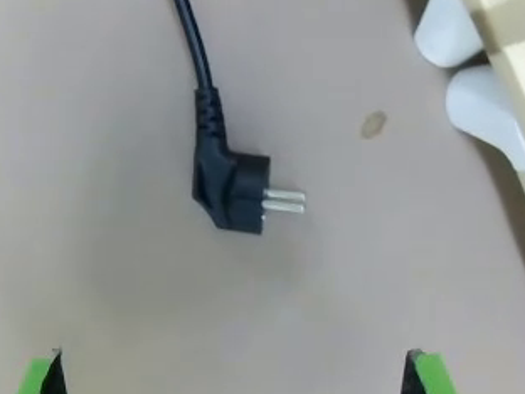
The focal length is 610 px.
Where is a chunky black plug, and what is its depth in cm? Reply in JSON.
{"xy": [229, 187], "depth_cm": 26.7}
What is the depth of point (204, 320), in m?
0.298
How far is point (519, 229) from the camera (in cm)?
31.5
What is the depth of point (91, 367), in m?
0.293
